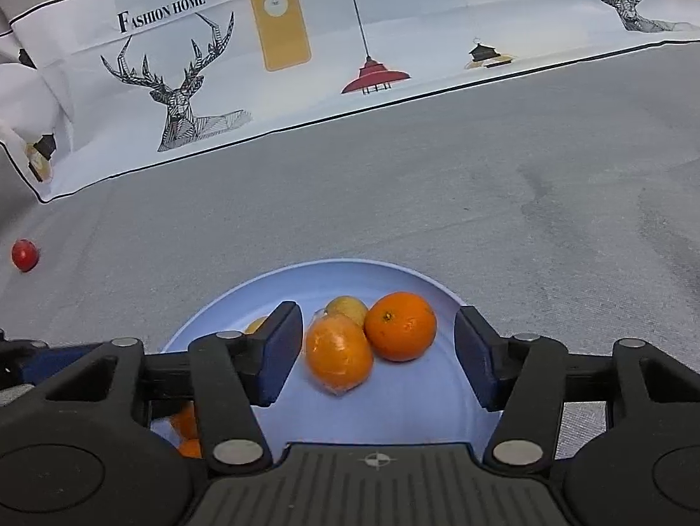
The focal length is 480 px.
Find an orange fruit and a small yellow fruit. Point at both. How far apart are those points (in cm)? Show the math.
Orange fruit: at (399, 325), depth ≈ 24.1 cm
Small yellow fruit: at (346, 305), depth ≈ 26.4 cm
Gap in the image plane ≈ 3.0 cm
Depth gap = 26.4 - 24.1 = 2.3 cm
Straight-line distance = √(gap in the image plane² + depth gap²) = √(3.0² + 2.3²) = 3.8 cm
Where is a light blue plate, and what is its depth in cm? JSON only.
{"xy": [424, 400], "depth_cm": 22.8}
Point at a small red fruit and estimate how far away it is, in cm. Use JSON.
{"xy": [25, 254], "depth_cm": 39.0}
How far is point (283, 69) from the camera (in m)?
0.577
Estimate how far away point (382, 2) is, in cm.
56.0
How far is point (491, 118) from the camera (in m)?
0.437
